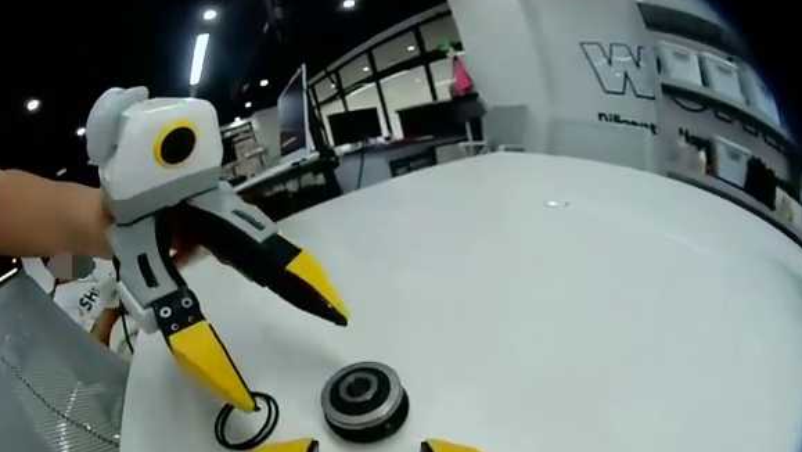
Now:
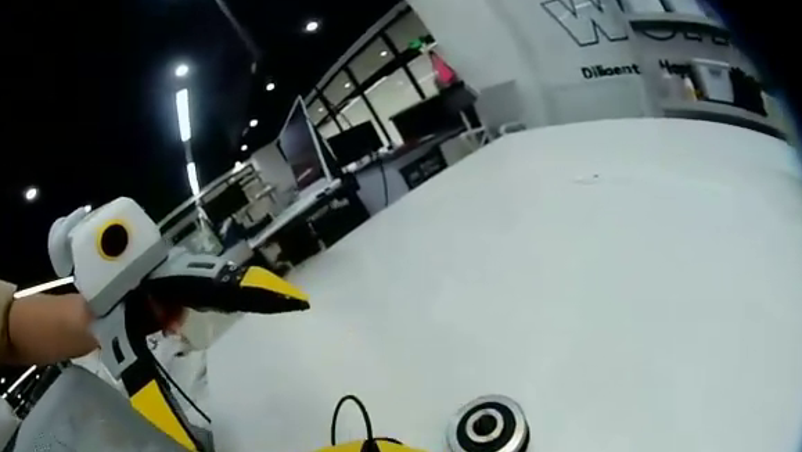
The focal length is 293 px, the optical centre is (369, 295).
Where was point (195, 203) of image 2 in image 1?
hidden
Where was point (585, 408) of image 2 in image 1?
[466, 417]
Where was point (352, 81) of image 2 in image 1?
[371, 66]
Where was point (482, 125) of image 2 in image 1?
[483, 140]
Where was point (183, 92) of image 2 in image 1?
[204, 36]
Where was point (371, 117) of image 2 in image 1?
[379, 105]
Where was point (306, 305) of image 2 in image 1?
moved
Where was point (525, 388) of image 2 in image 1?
[410, 381]
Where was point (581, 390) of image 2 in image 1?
[467, 398]
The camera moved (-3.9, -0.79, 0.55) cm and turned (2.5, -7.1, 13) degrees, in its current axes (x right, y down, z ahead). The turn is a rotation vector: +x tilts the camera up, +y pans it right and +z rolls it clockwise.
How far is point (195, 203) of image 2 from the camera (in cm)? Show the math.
Same point in image 1: hidden, so can't triangulate
Depth ≈ 403.1 cm
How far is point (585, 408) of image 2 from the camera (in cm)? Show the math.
Same point in image 1: (466, 417)
Lens distortion: too large to triangulate
Depth ≈ 12.0 cm
